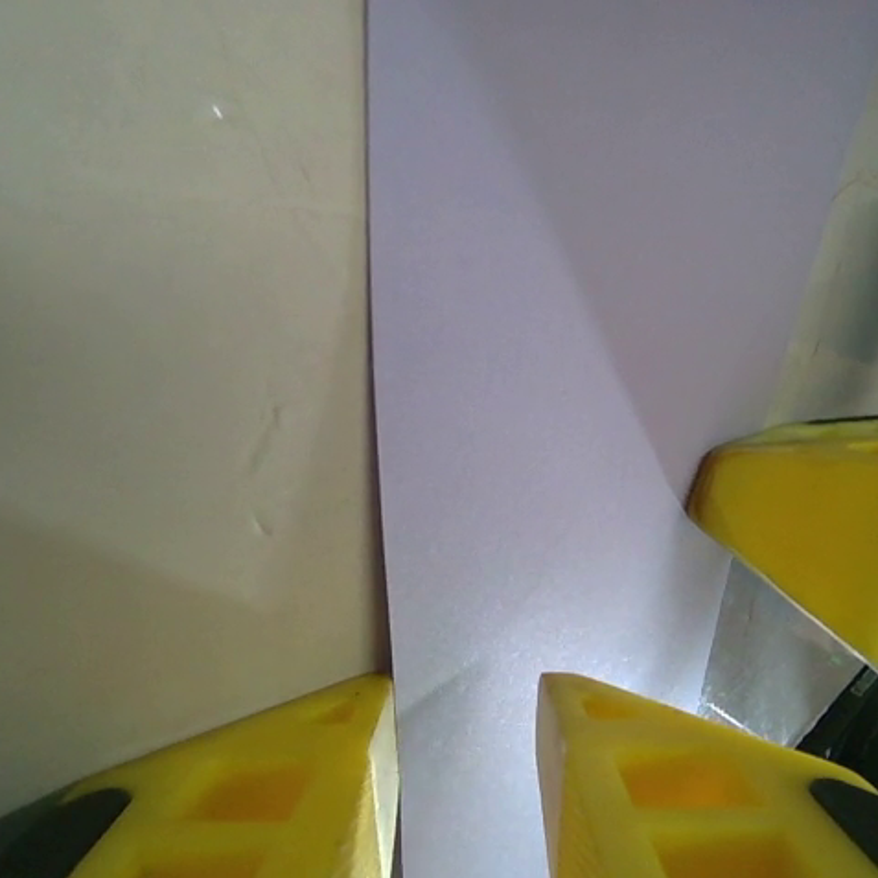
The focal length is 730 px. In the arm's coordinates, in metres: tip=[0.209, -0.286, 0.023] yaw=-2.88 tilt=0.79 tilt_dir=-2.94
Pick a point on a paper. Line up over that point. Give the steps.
Paper: pixel (566, 369)
Where the gripper would land: (428, 679)
Error right in the image ≈ 0.025 m
Error up in the image ≈ 0.039 m
Image right, in the arm's axes = (cos(yaw), sin(yaw)) = (cos(-2.88), sin(-2.88)) = (-0.966, -0.259)
Image up, in the arm's axes = (-sin(yaw), cos(yaw)) = (0.259, -0.966)
Move = error right × image right + error up × image up = 0.025 × (-0.966, -0.259) + 0.039 × (0.259, -0.966) = (-0.014, -0.044) m
New position = tip + move = (0.209, -0.286) + (-0.014, -0.044) = (0.195, -0.330) m
Length of the move = √((-0.014)² + (-0.044)²) = 0.046 m
Lined up already (within 0.02 m)? 0.046 ≥ 0.02, so no
